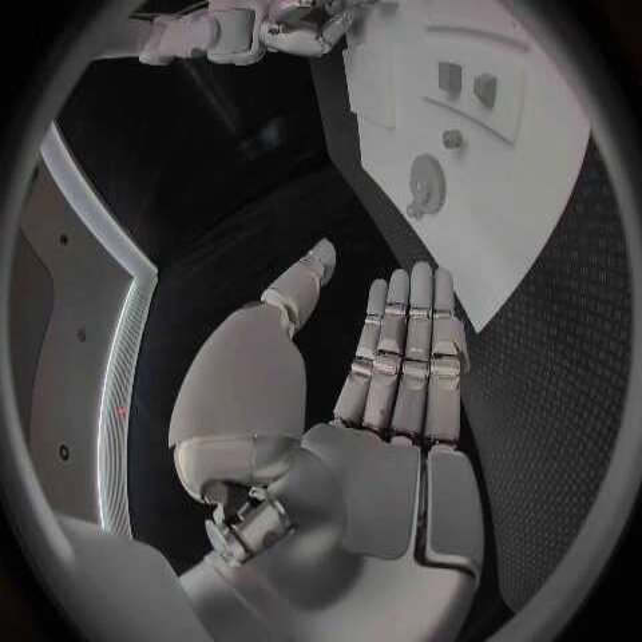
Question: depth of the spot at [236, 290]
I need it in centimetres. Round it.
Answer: 86 cm

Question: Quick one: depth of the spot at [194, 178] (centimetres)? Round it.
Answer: 86 cm

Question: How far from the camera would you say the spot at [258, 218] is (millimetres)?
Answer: 1048 mm

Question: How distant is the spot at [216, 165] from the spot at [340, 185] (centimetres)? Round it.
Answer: 79 cm

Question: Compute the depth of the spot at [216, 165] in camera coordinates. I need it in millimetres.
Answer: 860 mm

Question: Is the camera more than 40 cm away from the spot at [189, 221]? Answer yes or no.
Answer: yes

